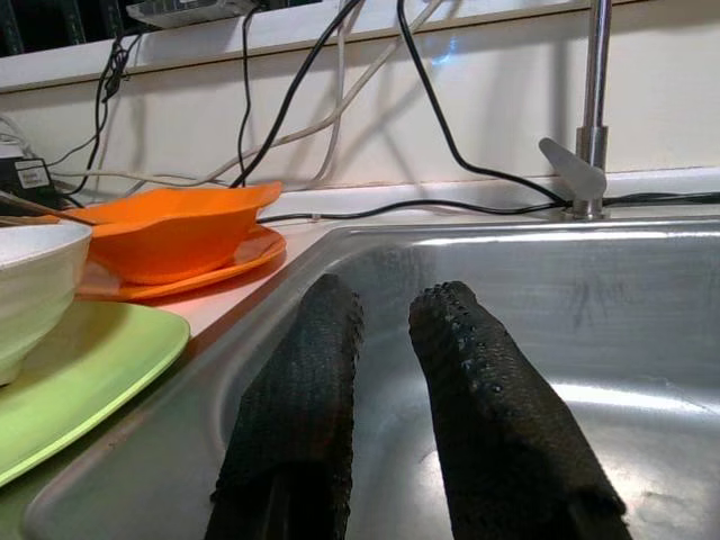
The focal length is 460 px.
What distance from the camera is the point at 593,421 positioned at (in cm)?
43.1

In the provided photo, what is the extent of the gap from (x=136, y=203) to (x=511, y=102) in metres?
0.413

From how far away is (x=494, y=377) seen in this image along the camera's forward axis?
68 mm

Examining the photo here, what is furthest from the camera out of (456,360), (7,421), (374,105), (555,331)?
(374,105)

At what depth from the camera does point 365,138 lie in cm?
55.0

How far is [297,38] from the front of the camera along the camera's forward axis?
0.498 metres

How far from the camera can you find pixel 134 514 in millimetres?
134

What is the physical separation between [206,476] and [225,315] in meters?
0.161

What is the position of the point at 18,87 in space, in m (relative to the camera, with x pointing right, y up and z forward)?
(-0.480, 0.252, 0.636)

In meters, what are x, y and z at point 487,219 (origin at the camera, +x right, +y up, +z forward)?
(0.144, 0.050, 0.498)

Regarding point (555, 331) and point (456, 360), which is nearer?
point (456, 360)

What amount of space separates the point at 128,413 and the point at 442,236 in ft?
1.097

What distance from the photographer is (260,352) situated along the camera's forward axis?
278 mm

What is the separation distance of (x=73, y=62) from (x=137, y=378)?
1.907 ft

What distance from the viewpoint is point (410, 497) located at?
378 millimetres

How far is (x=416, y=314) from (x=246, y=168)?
50.5 centimetres

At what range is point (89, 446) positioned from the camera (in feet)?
0.554

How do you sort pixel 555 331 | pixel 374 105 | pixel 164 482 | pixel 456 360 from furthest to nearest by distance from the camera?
1. pixel 374 105
2. pixel 555 331
3. pixel 164 482
4. pixel 456 360

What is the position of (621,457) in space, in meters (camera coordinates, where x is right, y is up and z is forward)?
(0.235, -0.171, 0.398)

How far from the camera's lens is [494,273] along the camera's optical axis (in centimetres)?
44.6

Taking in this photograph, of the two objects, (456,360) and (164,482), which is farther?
(164,482)

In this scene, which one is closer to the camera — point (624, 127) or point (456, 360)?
point (456, 360)

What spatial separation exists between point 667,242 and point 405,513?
0.330 metres
